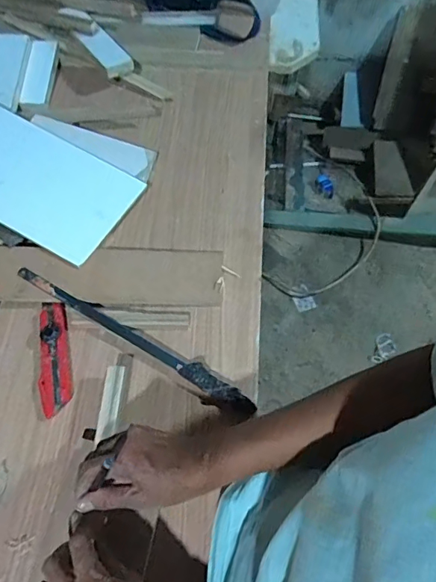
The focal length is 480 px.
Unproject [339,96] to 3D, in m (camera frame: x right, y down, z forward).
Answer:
(0.414, -0.665, 1.621)

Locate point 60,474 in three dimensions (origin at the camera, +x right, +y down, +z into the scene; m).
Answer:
(-0.157, 0.184, 0.478)

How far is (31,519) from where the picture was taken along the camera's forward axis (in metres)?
0.459

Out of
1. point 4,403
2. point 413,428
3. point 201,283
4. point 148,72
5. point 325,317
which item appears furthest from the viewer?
point 325,317

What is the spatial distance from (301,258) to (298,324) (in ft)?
0.742

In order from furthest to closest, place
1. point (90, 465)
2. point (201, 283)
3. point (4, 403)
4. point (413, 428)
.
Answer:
point (201, 283) > point (4, 403) > point (90, 465) > point (413, 428)

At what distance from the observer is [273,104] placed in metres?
1.658

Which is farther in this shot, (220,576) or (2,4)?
(2,4)

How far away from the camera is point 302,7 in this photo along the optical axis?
85.3cm

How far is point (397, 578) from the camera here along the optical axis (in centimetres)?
21.6

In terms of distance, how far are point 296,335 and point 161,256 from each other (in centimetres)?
86.0

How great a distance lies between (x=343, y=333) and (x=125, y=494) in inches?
43.33

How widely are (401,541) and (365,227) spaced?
1388 mm

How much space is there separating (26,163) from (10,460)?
1.210 feet

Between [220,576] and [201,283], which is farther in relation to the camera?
[201,283]

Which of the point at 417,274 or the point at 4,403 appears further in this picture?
the point at 417,274

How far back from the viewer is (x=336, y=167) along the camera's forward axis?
1.637 m

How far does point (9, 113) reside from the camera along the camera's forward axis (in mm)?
650

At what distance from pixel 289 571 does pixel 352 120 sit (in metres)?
1.627

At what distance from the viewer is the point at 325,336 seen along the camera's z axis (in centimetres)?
139.2

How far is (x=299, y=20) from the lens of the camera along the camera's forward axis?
82.7cm

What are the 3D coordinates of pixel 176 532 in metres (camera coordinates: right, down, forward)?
(-0.039, 0.228, 0.454)

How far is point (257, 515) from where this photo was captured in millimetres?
407
